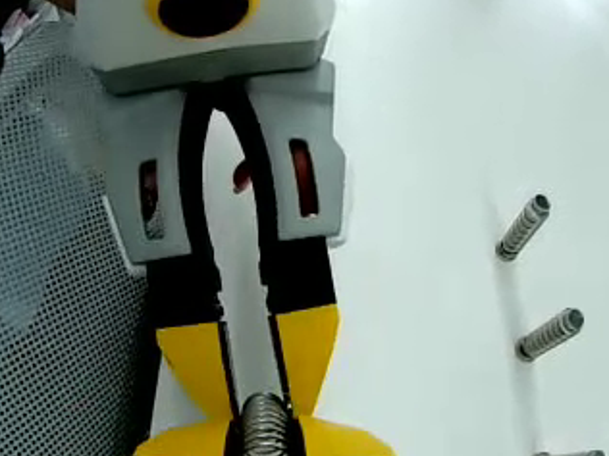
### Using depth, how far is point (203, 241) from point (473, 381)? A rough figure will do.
179 millimeters

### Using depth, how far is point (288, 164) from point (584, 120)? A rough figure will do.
361 millimeters

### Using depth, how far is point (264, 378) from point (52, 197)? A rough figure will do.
166 millimeters

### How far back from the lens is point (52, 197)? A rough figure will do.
211 millimeters

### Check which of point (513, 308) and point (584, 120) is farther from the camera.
point (584, 120)

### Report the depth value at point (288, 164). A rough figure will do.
133 millimeters

